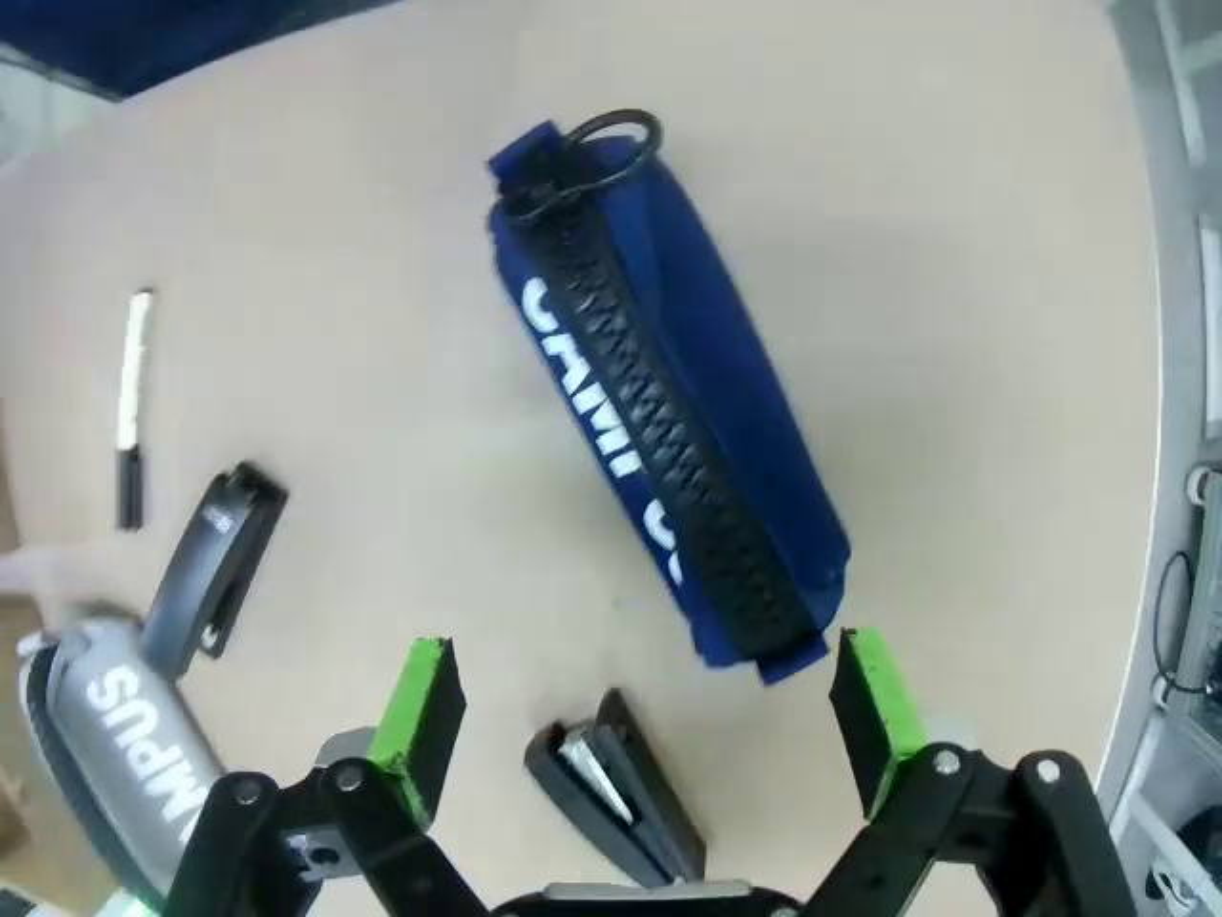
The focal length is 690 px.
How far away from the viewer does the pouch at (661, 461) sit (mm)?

215 millimeters.

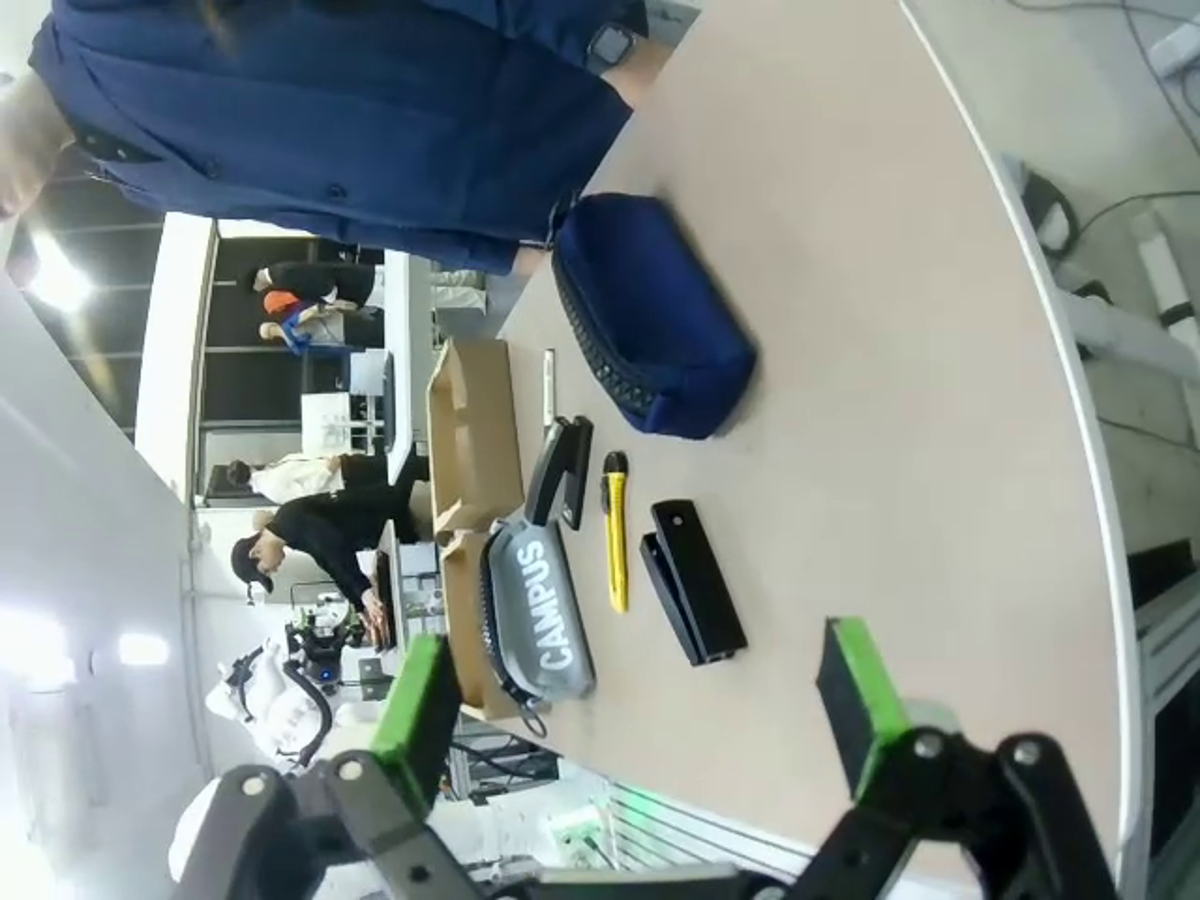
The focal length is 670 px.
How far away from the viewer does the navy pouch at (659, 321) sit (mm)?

440 millimeters.

